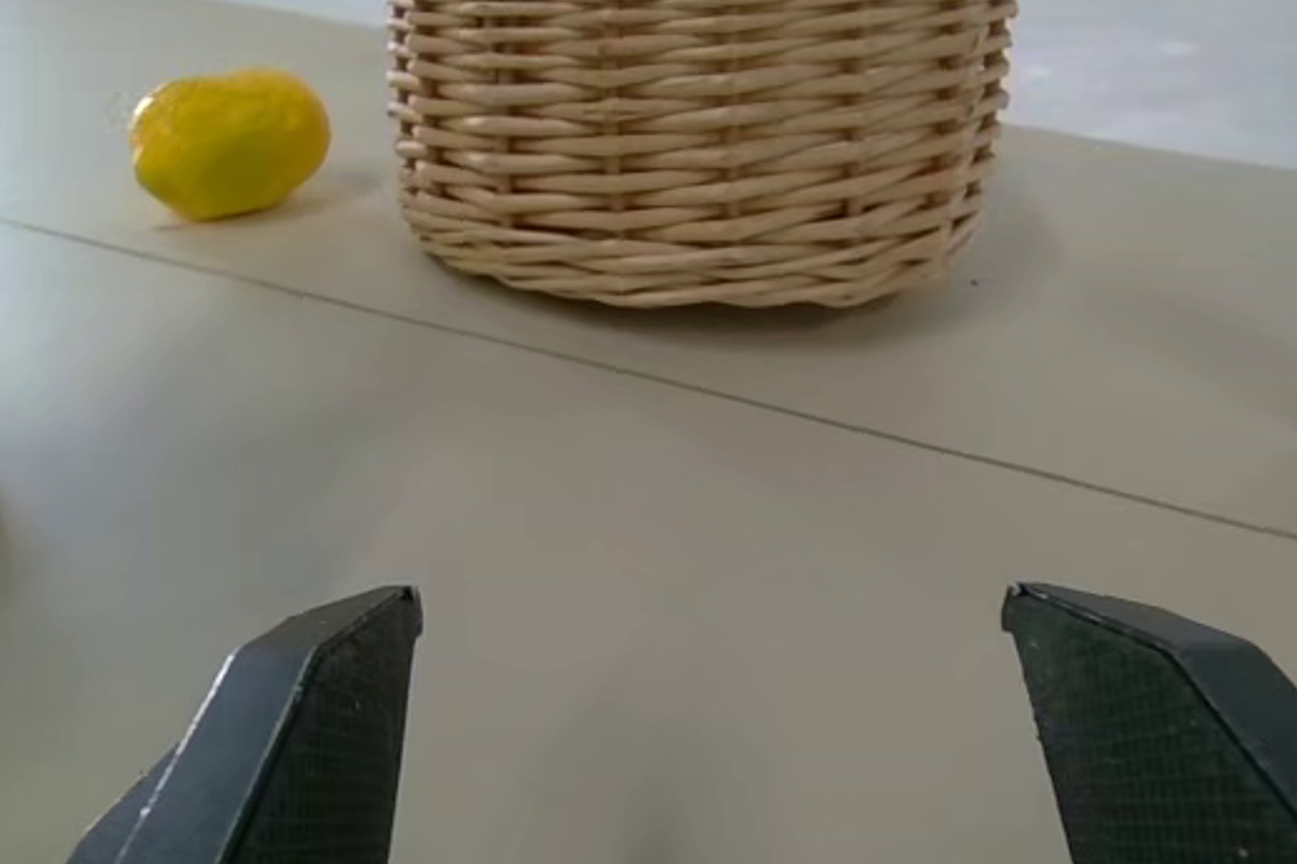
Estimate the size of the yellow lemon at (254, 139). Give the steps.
Physical size ≈ 7.0 cm
Edges: (134, 159), (330, 128)
Size in pixels = √((330 - 134)² + (159 - 128)²) = 198 px
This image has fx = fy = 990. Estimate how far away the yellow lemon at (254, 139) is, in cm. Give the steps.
Depth = focal length × physical size / size in pixels = 990 × 7.0 / 198 = 35.0 cm
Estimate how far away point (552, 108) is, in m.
0.267
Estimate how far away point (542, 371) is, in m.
0.288
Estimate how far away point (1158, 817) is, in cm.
7.4
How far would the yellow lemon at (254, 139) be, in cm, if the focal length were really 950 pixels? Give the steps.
Depth = focal length × physical size / size in pixels = 950 × 7.0 / 198 = 33.6 cm
